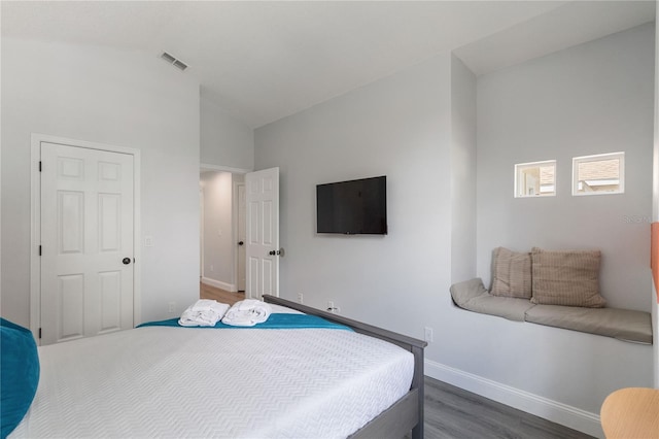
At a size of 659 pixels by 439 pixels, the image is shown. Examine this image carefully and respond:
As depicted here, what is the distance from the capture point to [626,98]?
2309 mm

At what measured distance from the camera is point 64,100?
2768 millimetres

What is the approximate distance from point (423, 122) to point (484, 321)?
176 centimetres

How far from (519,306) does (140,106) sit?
3946 mm

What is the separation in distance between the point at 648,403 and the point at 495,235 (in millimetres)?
2362

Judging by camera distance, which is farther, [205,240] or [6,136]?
[205,240]

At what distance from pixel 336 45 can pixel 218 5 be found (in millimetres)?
1007

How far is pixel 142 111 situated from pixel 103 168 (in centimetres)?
71

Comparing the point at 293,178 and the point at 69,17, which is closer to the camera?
the point at 69,17

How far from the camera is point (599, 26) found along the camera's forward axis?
2299mm

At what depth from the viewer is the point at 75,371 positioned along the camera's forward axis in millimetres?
1401

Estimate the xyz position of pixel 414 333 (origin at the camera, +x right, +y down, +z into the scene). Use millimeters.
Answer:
(786, 1053, 2871)

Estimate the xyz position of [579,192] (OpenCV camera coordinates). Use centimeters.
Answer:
(202, -22, 251)

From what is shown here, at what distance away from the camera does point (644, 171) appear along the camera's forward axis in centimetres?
222

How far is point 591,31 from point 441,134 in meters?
1.28

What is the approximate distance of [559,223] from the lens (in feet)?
8.48

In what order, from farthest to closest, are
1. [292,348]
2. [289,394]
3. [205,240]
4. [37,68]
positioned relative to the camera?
1. [205,240]
2. [37,68]
3. [292,348]
4. [289,394]

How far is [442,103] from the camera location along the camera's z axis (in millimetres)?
2711

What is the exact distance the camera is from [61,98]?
9.02ft

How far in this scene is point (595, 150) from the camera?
2.43 m

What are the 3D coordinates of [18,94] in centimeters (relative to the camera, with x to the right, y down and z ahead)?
(-256, -103, 255)

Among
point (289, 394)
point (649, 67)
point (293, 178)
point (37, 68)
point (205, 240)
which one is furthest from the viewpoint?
point (205, 240)

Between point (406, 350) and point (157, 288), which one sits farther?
point (157, 288)
